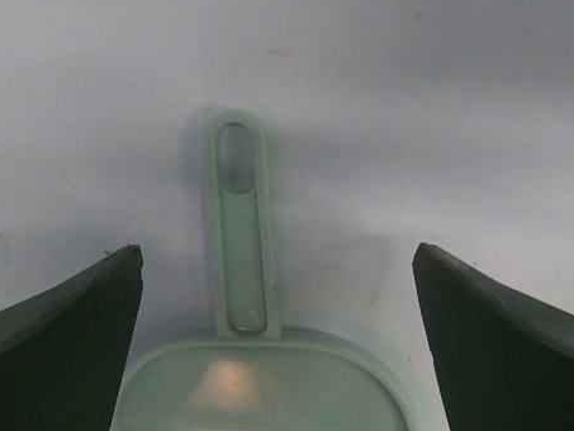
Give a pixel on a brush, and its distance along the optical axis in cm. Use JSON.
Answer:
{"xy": [267, 397], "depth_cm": 18.9}

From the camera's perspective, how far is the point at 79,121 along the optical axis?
0.172 m

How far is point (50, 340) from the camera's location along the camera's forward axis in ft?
0.308

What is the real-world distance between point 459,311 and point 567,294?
0.079 meters

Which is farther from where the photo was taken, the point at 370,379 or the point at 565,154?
the point at 370,379

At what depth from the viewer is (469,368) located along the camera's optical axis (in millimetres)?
107

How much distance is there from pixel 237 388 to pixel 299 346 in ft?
0.098

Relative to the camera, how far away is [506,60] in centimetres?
15.2

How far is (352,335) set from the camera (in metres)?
0.180

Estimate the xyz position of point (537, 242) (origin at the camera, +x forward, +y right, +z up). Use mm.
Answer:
(165, 83, -9)

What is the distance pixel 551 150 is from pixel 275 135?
0.089 metres

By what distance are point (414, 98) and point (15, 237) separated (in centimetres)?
15.3

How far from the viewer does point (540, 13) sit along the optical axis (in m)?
0.148

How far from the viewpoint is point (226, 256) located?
178mm

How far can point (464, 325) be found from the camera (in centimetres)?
10.9

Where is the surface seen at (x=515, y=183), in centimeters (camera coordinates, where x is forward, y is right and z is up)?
(16.1, 7.4, 1.1)

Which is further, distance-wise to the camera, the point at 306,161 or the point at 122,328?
the point at 306,161

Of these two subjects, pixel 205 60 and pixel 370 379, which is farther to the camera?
pixel 370 379
